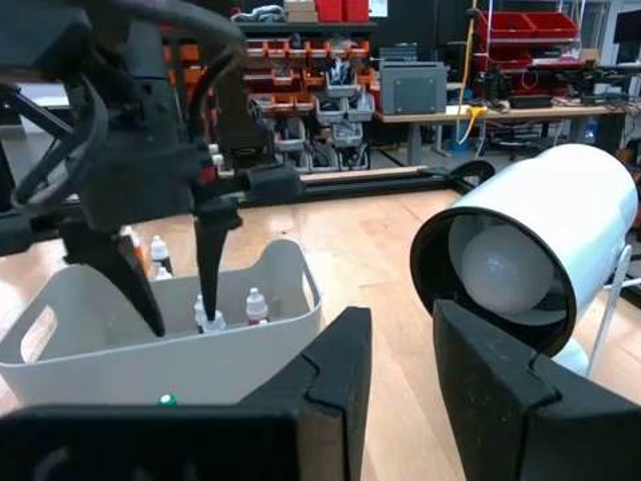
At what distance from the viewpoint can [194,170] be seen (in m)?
0.221

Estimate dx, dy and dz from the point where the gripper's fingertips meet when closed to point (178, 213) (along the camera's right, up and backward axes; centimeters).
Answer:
(-9.1, 3.2, -11.6)

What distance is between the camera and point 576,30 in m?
2.819

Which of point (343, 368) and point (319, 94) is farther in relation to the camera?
point (319, 94)

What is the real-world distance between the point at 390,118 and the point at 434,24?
4.183 feet

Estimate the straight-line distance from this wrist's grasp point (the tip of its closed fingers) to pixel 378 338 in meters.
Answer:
0.295

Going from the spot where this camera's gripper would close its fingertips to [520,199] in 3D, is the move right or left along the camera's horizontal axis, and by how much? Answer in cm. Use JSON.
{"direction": "right", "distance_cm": 9.0}

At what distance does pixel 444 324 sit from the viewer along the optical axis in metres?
0.092

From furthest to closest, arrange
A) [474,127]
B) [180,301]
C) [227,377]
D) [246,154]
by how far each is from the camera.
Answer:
[474,127], [246,154], [180,301], [227,377]

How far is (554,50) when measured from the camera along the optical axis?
2.808 m

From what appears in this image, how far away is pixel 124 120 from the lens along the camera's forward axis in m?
0.229

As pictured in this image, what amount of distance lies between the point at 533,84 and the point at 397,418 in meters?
2.791

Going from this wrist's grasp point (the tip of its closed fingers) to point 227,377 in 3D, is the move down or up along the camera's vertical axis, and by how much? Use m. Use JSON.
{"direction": "down", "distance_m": 0.069}

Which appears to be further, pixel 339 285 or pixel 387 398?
pixel 339 285

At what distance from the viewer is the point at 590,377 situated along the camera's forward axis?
1.041ft

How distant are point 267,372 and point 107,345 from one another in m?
0.187

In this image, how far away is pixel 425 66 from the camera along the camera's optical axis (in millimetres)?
1810

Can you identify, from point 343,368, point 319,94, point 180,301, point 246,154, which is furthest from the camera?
point 319,94

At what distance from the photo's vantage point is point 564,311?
9.92 inches

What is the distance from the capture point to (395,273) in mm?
501

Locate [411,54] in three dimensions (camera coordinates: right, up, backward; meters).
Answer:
(0.558, 1.128, -2.569)

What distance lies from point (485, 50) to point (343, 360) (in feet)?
10.226

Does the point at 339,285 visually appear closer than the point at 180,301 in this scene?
No

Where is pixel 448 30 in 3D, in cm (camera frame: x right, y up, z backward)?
(83.1, 136.6, -272.7)

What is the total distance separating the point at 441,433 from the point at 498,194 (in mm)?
168

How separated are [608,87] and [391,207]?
2.611 meters

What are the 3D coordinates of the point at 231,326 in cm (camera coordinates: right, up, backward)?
(-7.9, -7.8, -39.6)
